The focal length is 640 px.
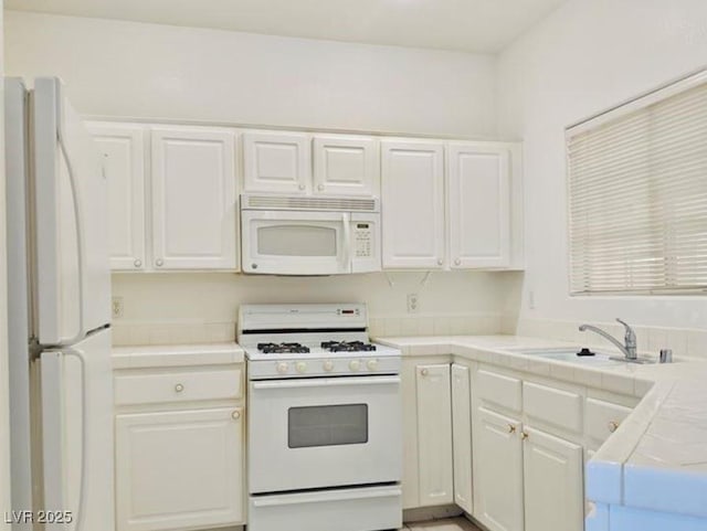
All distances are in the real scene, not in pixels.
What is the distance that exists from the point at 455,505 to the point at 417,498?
293 mm

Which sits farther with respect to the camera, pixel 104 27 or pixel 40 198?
pixel 104 27

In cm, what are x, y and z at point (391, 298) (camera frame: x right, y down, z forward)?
(23, 20, 383)

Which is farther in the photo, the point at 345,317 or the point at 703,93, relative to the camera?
the point at 345,317

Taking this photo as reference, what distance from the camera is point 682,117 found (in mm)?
2566

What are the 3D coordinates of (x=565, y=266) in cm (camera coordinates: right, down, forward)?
(110, 1, 333)

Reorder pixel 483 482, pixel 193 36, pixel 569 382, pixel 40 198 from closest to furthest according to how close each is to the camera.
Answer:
pixel 40 198, pixel 569 382, pixel 483 482, pixel 193 36

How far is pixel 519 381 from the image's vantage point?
8.66 feet

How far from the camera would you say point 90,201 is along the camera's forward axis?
1630 mm

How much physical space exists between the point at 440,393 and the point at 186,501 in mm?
1317

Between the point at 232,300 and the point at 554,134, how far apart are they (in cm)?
197

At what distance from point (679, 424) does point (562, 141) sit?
2.49 metres

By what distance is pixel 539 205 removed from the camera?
356cm

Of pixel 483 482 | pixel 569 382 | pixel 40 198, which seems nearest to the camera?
pixel 40 198

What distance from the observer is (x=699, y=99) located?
2475 millimetres

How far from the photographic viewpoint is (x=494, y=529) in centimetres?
286

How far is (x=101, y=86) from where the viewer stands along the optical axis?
3443mm

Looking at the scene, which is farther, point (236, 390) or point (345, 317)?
point (345, 317)

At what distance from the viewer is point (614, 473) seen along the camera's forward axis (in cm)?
82

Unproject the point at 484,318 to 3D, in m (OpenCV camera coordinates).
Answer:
(0.81, 0.33, 3.98)

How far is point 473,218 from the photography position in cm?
364

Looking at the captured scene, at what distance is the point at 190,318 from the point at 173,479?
3.03 ft

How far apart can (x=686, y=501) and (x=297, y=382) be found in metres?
2.32
